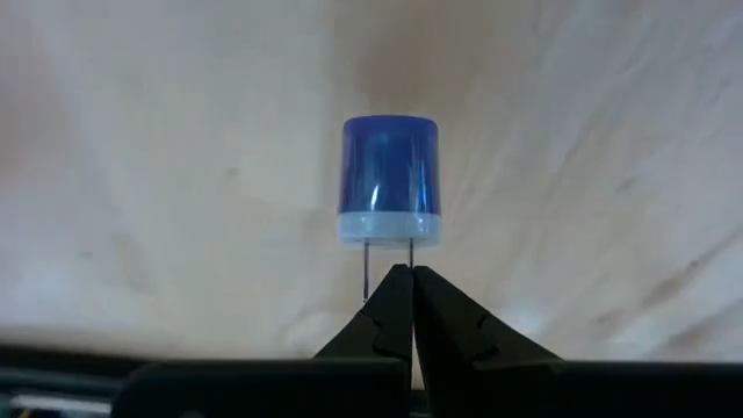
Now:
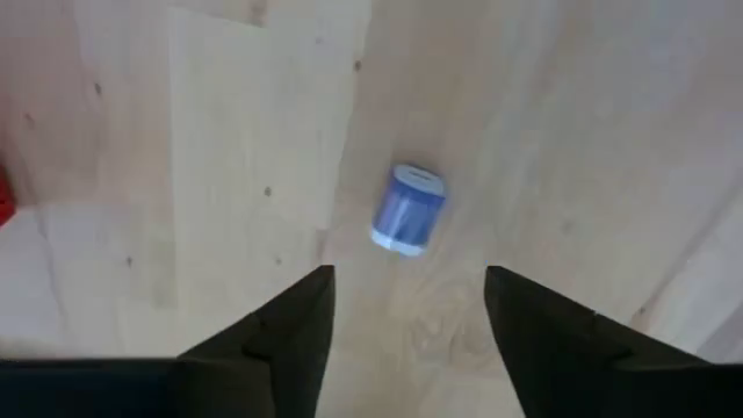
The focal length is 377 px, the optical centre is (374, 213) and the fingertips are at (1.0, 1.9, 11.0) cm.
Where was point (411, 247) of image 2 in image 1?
[422, 219]
